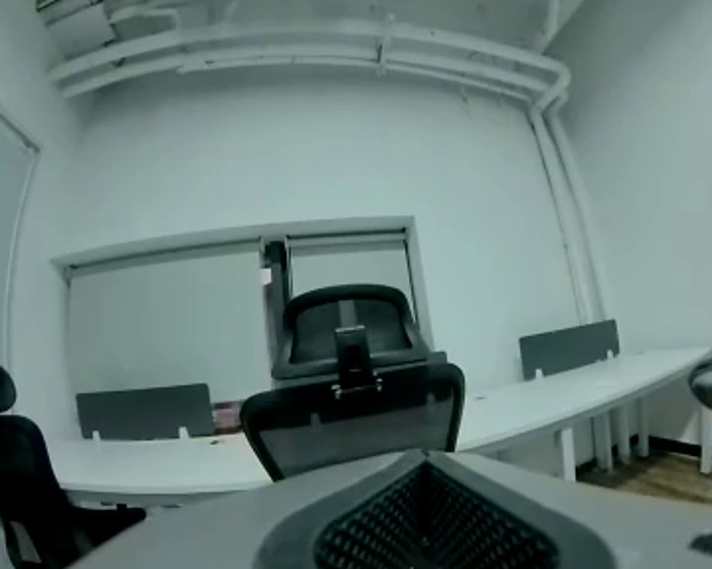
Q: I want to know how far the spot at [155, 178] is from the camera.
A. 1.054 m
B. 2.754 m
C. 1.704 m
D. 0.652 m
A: C.
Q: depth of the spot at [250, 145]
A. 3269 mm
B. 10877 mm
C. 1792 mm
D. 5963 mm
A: C.
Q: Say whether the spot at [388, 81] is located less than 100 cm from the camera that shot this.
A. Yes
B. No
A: B.
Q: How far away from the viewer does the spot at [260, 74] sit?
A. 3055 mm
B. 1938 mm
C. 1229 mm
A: B.
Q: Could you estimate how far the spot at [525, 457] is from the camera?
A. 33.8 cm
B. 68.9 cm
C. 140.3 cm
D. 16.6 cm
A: C.
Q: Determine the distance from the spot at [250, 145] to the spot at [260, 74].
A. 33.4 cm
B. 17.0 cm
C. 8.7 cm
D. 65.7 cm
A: D.
